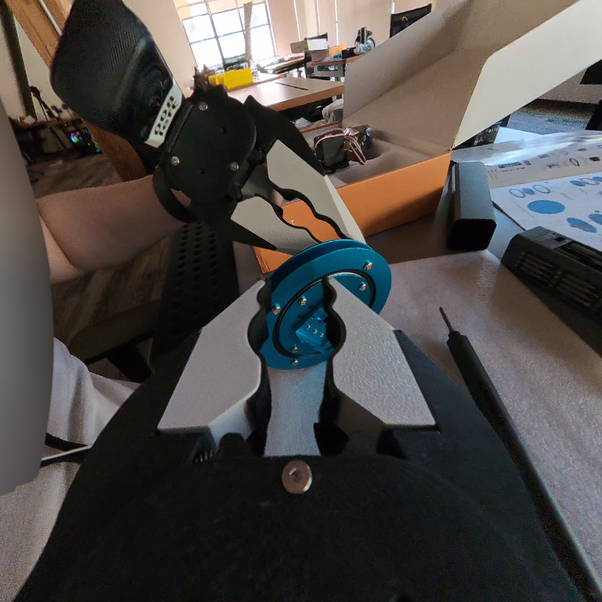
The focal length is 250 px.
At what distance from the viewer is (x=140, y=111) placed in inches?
4.63

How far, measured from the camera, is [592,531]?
0.135 meters

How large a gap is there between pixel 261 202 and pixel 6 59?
23.793ft

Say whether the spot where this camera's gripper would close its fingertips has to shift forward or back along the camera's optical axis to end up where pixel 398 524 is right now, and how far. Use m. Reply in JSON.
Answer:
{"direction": "back", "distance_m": 0.109}

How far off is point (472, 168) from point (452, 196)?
79mm

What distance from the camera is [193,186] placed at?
17.9cm

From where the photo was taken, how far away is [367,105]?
1.824 ft

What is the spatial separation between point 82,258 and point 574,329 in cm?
50.9

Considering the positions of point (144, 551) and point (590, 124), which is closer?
point (144, 551)

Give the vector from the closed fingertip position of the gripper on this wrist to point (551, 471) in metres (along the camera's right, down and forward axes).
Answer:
(0.155, 0.117, 0.001)

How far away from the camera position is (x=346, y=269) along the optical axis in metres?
0.165

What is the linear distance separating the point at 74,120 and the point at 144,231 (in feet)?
22.528

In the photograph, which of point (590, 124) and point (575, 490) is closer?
point (575, 490)

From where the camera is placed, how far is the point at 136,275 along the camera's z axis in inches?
71.28

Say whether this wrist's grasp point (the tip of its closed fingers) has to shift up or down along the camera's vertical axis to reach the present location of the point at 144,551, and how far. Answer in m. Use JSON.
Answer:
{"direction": "down", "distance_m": 0.054}

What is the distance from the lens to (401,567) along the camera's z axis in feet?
0.130

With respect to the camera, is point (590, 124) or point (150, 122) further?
point (590, 124)

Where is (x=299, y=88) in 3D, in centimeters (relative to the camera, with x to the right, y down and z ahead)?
(-0.8, -115.6, 137.2)

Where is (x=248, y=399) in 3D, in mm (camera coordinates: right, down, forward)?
(-14, 27, 69)

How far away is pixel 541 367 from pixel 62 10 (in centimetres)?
278.3

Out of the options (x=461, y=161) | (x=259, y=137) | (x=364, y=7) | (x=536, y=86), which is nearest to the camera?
(x=259, y=137)

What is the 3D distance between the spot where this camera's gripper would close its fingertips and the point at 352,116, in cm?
56.4

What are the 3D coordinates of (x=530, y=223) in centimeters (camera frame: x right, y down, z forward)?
(29.9, -10.1, 32.9)

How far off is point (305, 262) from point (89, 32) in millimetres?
122

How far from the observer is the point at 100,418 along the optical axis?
0.205 m

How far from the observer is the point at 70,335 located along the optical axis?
1.458m

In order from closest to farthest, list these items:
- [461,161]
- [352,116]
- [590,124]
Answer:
[461,161] → [352,116] → [590,124]
